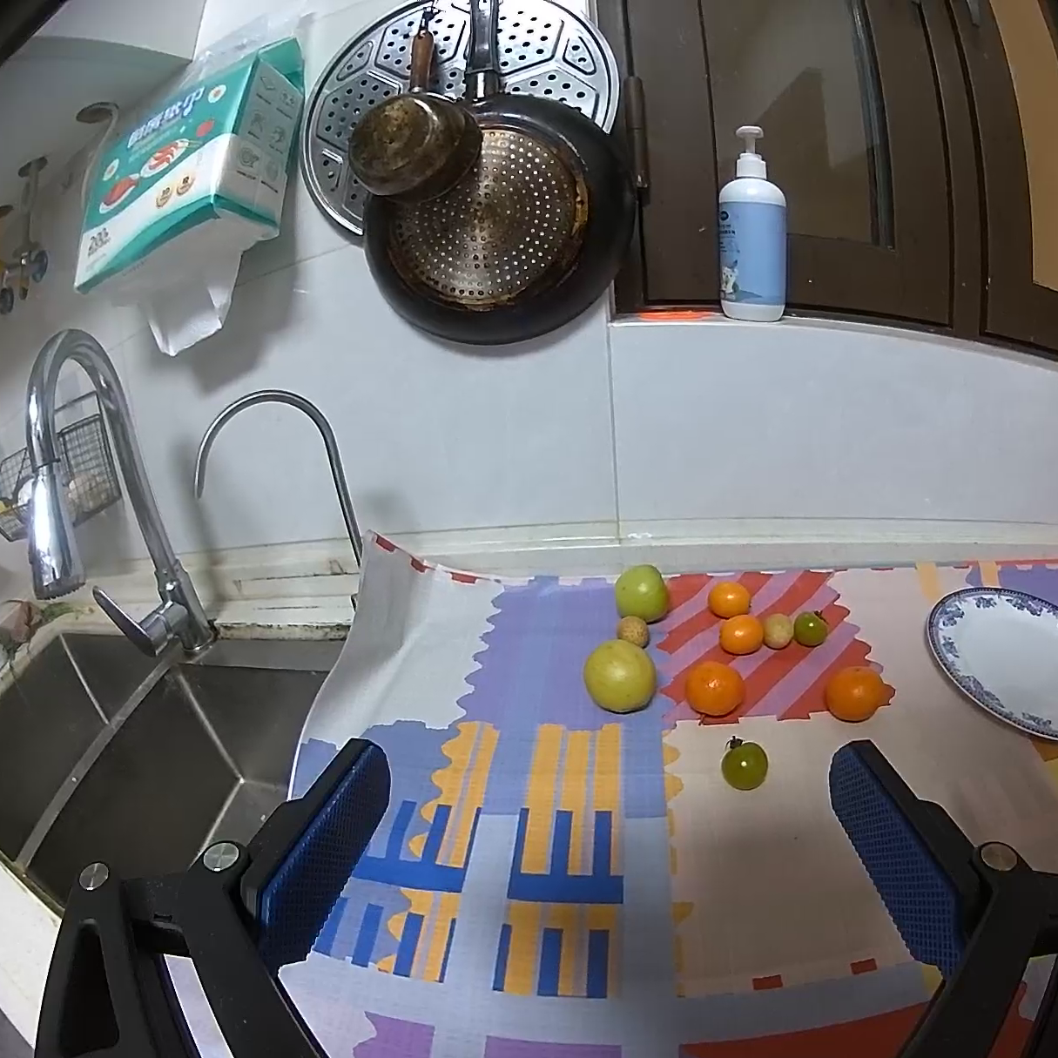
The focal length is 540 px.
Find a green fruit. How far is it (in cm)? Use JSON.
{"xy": [617, 674], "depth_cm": 34.5}
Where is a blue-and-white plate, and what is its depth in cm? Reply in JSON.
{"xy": [1024, 658], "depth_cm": 36.4}
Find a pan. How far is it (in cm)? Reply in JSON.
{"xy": [496, 261], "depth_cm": 34.1}
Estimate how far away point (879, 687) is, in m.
0.329
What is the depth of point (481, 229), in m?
0.325
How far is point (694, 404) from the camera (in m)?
0.437
